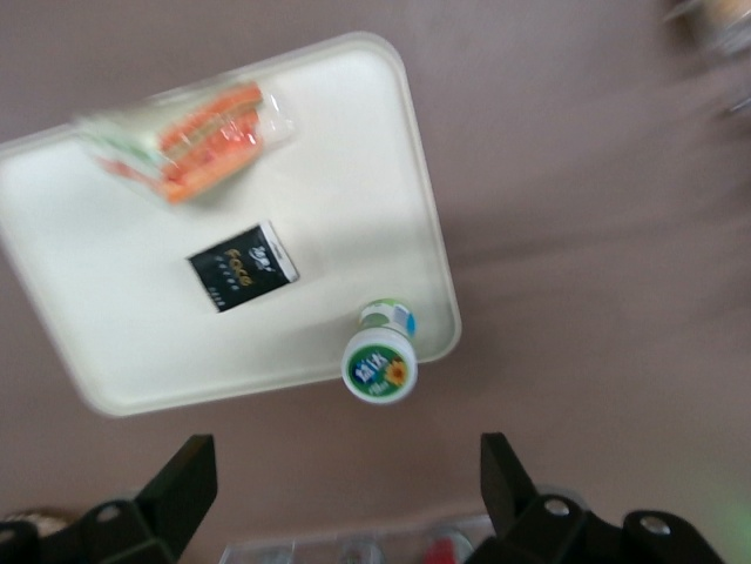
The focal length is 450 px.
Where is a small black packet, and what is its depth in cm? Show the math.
Position in the image: (249, 264)
Edges: (204, 286), (283, 249)
Size in pixels = √((283 − 204)² + (286 − 249)²) = 87 px
True size ≈ 7.3 cm
Distance from the camera = focal length × true size / size in pixels = 450 × 7.3 / 87 = 37.8 cm
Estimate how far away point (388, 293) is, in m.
0.395
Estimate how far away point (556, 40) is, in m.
0.322
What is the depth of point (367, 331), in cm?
33.1
